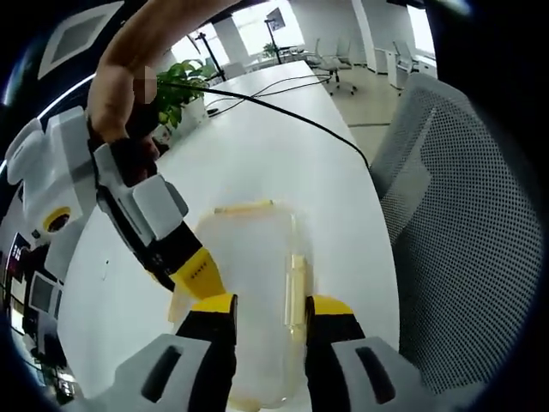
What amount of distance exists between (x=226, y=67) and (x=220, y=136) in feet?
10.342

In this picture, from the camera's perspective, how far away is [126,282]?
25.5cm

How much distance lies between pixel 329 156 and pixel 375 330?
0.266m

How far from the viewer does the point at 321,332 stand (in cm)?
6.8

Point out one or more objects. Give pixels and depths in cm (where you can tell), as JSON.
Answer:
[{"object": "potted plant", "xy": [174, 98], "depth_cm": 49.1}, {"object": "clear plastic container", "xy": [258, 257]}, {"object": "black cable", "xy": [292, 115]}, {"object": "yellow latch", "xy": [244, 207], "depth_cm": 27.2}, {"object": "white table", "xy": [283, 154], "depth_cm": 32.9}, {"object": "grey mesh office chair", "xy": [463, 215]}]

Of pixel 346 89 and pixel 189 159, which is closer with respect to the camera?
pixel 189 159

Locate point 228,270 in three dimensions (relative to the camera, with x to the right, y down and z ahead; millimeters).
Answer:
(-55, 74, 218)

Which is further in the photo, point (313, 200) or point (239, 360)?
point (313, 200)

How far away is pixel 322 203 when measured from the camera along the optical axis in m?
0.238

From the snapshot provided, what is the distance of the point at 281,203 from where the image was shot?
0.258 meters

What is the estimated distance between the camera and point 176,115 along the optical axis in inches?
20.65

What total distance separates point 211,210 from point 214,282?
208 mm

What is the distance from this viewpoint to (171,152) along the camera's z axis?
0.549m

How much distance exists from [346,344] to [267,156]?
1.085ft

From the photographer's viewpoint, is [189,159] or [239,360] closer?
[239,360]

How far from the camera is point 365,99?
2.053 meters

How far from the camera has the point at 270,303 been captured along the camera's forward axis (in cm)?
17.9

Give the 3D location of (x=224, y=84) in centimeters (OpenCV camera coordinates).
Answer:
(-40.3, -108.5, 123.1)
